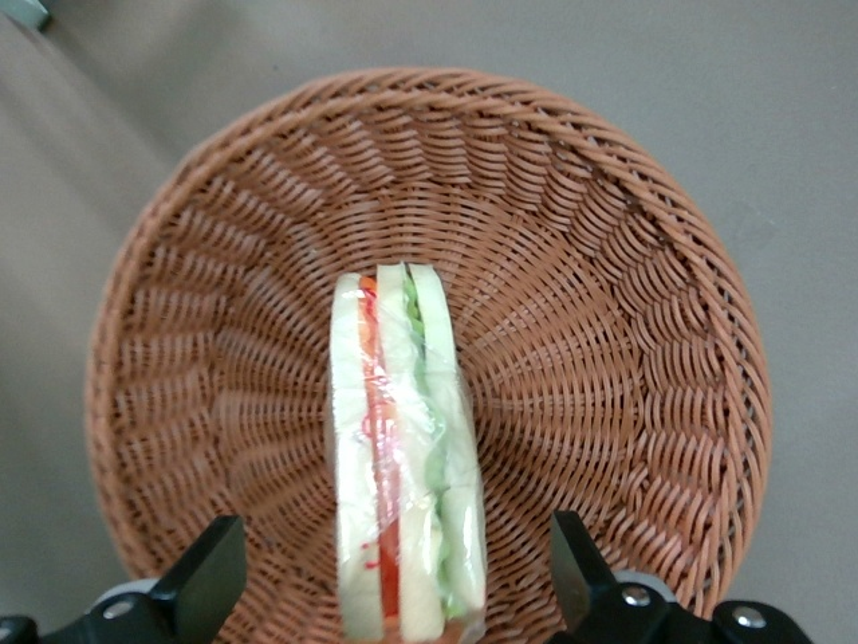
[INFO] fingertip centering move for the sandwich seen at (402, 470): 0.2 cm to the right, 0.4 cm up
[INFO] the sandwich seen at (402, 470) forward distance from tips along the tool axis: 1.0 cm
